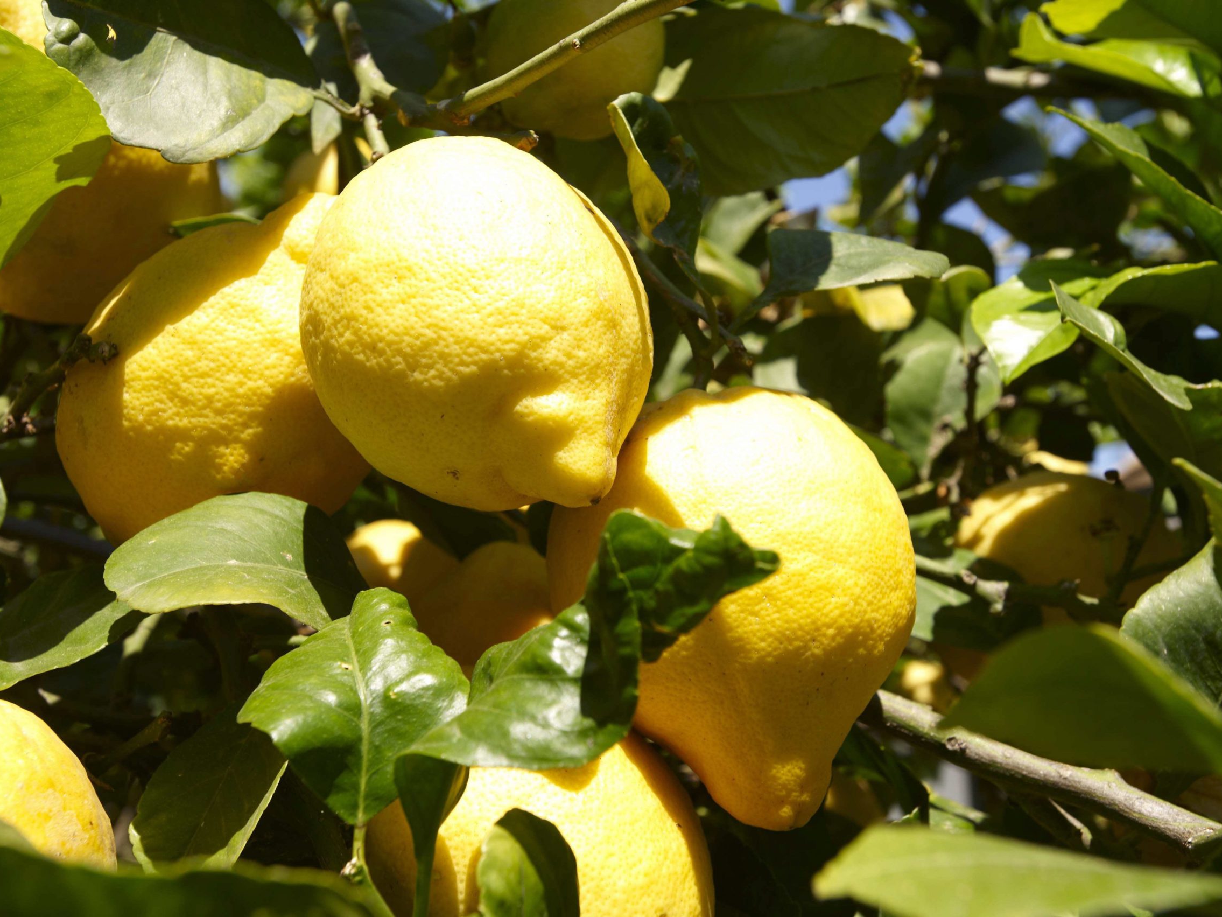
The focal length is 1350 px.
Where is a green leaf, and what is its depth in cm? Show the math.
Position in the image: (596, 648)
Edge pixels: (466, 764), (731, 530)
Apparent size = √((731 − 466)² + (764 − 530)²) = 354 px
Actual size ≈ 6.3 cm
Distance from the camera = focal length × actual size ÷ apparent size = 1350 × 6.3 ÷ 354 = 24.0 cm
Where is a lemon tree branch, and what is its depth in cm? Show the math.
Position in the image: (1046, 774)
Edge pixels: (864, 712), (1220, 840)
Apparent size = √((1220 − 864)² + (840 − 712)²) = 378 px
Actual size ≈ 8.7 cm
Distance from the camera = focal length × actual size ÷ apparent size = 1350 × 8.7 ÷ 378 = 31.1 cm
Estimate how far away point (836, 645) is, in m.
0.276
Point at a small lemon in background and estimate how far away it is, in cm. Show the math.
Position in the image: (203, 382)
Edge pixels: (118, 539), (305, 195)
Apparent size = √((305 − 118)² + (539 − 195)²) = 392 px
Actual size ≈ 9.1 cm
Distance from the camera = focal length × actual size ÷ apparent size = 1350 × 9.1 ÷ 392 = 31.3 cm
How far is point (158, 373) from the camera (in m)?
0.308
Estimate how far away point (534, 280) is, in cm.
26.7
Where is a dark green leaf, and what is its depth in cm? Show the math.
Position in the image: (240, 560)
Edge pixels: (111, 560), (353, 563)
Apparent size = √((353 − 111)² + (563 − 560)²) = 242 px
Actual size ≈ 5.1 cm
Distance from the camera = focal length × actual size ÷ apparent size = 1350 × 5.1 ÷ 242 = 28.5 cm
